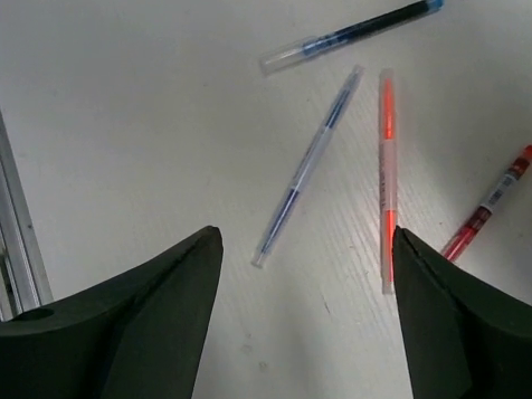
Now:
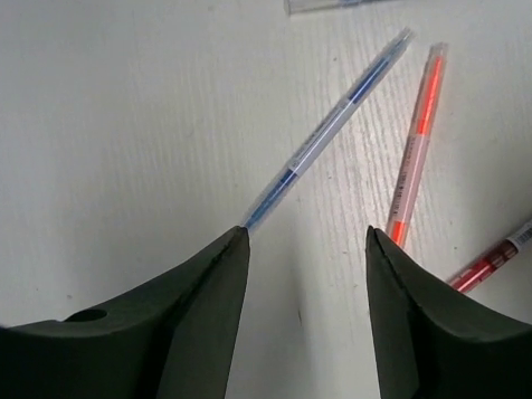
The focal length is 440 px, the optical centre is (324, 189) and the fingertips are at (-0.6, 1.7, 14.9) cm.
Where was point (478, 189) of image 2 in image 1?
[446, 172]
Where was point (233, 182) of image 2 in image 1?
[249, 210]
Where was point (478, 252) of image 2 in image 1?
[460, 222]
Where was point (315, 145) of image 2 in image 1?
[307, 166]
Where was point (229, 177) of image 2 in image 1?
[245, 206]
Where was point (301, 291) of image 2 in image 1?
[322, 286]
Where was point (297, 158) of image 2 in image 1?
[296, 179]
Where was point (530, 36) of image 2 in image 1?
[453, 49]
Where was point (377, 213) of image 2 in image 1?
[369, 209]
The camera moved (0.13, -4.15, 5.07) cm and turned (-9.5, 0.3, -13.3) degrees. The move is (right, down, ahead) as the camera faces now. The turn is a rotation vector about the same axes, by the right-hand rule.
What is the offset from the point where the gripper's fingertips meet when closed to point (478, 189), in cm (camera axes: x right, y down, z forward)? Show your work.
Match in image 1: (446, 172)
Lens distortion: small
Corrected for the turn = (446, 172) rotated by (9.5, -0.3, 13.3) degrees = (454, 128)
Disparity in y = 128 - 189 = -61 px
Pixels from centre = 128 - 189 = -61 px
Depth = (focal length * move down - pixels from centre * move ahead) / disparity = (440 * (-4.15) - (-61) * 5.07) / (-61) = (-1826 - (-309.27)) / (-61) = -1516.73 / (-61) = 24.9 cm
Right of the camera = (x - centre x) * depth / focal length = (478 - 324) * 24.9 / 440 = 8.7 cm
Down from the camera = (y - centre y) * depth / focal length = (189 - 189) * 24.9 / 440 = 0.0 cm
From the fingertips = (right, down, depth) - fingertips = (8.7, 0.0, 24.9) - (-0.6, 1.7, 14.9) = (9.3, -1.7, 10.0) cm
Is that point where the fingertips would close? no
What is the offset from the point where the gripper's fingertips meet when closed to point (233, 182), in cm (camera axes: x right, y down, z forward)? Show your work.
Match in image 1: (249, 210)
Lens distortion: small
Corrected for the turn = (249, 210) rotated by (9.5, -0.3, 13.3) degrees = (252, 119)
Disparity in y = 119 - 182 = -63 px
Pixels from centre = 119 - 189 = -70 px
Depth = (focal length * move down - pixels from centre * move ahead) / disparity = (440 * (-4.15) - (-70) * 5.07) / (-63) = (-1826 - (-354.9)) / (-63) = -1471.1 / (-63) = 23.4 cm
Right of the camera = (x - centre x) * depth / focal length = (233 - 324) * 23.4 / 440 = -4.8 cm
Down from the camera = (y - centre y) * depth / focal length = (182 - 189) * 23.4 / 440 = -0.4 cm
From the fingertips = (right, down, depth) - fingertips = (-4.8, -0.4, 23.4) - (-0.6, 1.7, 14.9) = (-4.2, -2.1, 8.5) cm
Is that point where the fingertips would close? no
